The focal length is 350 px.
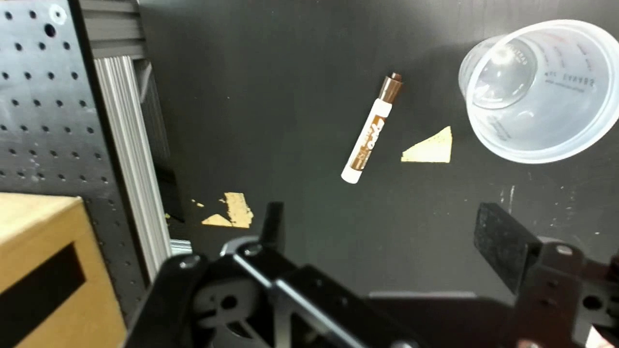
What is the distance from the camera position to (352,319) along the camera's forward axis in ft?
0.26

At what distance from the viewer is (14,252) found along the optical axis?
298 millimetres

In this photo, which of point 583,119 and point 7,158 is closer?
point 583,119

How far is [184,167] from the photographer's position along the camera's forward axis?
0.44 metres

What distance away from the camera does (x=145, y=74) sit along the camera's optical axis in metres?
0.40

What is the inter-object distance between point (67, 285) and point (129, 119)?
0.583 feet

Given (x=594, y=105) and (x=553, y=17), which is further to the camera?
(x=553, y=17)

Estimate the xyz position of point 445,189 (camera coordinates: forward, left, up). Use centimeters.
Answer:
(38.6, -14.4, -1.6)

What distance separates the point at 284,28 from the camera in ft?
1.14

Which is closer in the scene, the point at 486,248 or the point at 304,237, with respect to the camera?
the point at 486,248

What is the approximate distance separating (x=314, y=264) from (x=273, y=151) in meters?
0.16

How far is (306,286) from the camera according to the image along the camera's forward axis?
90 mm

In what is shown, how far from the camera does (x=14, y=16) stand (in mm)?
303

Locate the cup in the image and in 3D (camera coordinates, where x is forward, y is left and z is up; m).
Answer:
[570, 104], at (0.268, -0.195, 0.053)

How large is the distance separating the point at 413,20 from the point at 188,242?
0.39 metres

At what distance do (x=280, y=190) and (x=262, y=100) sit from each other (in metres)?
0.11

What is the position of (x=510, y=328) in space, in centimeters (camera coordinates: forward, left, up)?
(7.4, -4.1, -3.2)

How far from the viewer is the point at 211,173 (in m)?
0.43
